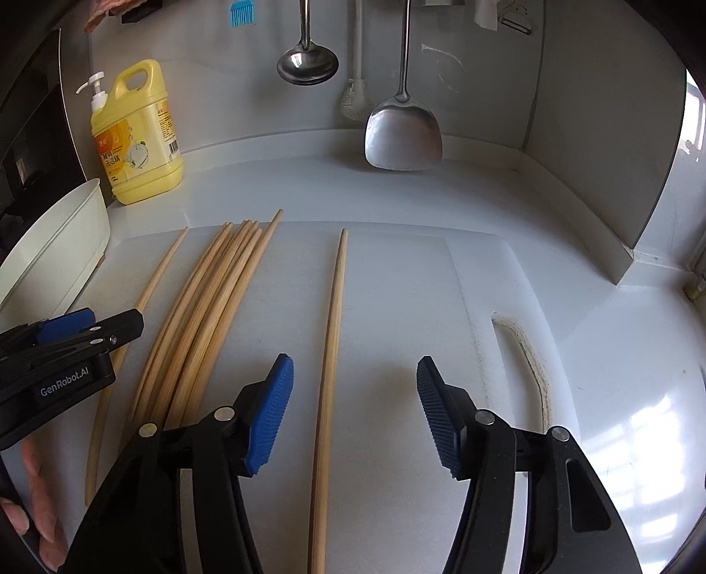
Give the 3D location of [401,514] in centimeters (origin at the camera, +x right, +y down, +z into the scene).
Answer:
(1.9, 8.7, 8.4)

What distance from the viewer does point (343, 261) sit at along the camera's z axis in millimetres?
176

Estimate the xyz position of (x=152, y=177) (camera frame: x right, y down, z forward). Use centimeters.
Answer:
(-29.6, -18.1, 28.5)

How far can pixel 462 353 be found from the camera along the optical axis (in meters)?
0.14

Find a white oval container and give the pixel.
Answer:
(58, 238)

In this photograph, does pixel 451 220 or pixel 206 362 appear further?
pixel 451 220

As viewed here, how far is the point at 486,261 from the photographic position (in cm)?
18.3

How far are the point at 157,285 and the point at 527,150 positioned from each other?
0.52m

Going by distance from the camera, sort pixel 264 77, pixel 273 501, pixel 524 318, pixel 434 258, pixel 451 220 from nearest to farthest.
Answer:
pixel 273 501 → pixel 524 318 → pixel 434 258 → pixel 451 220 → pixel 264 77

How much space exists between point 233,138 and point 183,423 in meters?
0.40

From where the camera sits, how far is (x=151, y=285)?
0.17 m

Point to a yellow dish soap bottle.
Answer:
(136,141)

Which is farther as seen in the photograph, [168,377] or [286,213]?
[286,213]

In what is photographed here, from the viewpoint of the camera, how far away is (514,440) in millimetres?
61

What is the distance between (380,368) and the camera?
0.424 ft

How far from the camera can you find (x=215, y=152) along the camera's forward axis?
0.34 meters

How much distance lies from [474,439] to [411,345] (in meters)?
0.07

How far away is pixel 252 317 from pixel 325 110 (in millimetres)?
327

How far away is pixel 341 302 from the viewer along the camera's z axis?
0.15m
